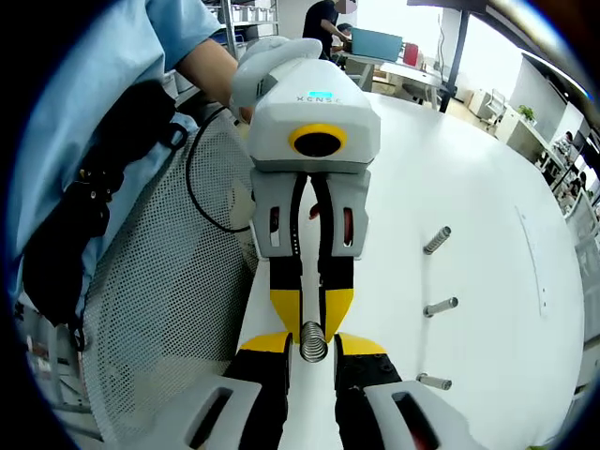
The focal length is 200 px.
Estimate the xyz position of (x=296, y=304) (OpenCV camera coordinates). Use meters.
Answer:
(-0.008, 0.044, 0.130)

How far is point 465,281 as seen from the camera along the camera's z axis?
0.226 metres

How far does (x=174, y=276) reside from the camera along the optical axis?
0.188m

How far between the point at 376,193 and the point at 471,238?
0.191m

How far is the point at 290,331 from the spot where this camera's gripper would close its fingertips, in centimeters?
1.9

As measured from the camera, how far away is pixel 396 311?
215 mm

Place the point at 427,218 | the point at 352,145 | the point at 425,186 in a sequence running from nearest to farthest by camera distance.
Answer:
1. the point at 352,145
2. the point at 427,218
3. the point at 425,186

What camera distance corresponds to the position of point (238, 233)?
27.1cm

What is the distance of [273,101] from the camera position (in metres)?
0.066

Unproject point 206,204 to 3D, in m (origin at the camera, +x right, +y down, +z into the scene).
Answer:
(-0.128, -0.043, 0.225)

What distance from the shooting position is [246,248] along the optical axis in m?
0.281

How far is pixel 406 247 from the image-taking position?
10.10 inches

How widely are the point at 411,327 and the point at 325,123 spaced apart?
0.778 feet

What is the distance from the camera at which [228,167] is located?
0.799ft

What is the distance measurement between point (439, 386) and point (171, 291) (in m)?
0.307

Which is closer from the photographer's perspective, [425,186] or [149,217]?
[149,217]

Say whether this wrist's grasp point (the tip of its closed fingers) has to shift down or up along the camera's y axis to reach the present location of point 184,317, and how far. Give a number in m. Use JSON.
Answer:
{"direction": "down", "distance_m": 0.032}

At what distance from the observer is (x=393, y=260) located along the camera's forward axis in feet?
0.816

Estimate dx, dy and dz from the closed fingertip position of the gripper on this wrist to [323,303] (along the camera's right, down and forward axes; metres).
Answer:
(0.007, -0.017, 0.009)

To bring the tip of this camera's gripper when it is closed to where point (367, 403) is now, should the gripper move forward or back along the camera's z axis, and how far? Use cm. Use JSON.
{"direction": "back", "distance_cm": 7.7}

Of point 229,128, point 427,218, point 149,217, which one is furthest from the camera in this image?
point 427,218

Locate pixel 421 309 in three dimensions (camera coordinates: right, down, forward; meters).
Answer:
(0.144, 0.091, 0.214)

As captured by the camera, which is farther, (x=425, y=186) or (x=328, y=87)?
(x=425, y=186)

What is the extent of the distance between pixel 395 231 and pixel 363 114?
0.229 metres

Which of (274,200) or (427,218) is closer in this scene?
(274,200)

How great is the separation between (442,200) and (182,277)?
423mm

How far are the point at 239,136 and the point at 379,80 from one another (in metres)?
4.122
